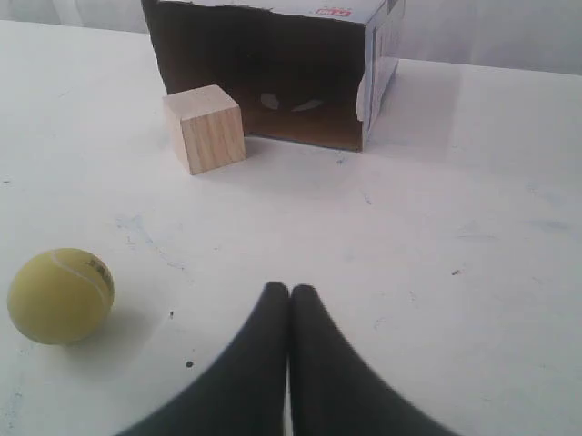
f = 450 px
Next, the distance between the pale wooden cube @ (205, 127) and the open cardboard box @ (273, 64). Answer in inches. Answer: About 3.7 inches apart.
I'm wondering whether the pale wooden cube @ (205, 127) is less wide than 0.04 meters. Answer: nope
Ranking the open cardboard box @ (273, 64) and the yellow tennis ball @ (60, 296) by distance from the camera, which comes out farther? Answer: It's the open cardboard box.
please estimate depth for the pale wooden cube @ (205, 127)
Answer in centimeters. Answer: Depth: 42.3 centimeters.
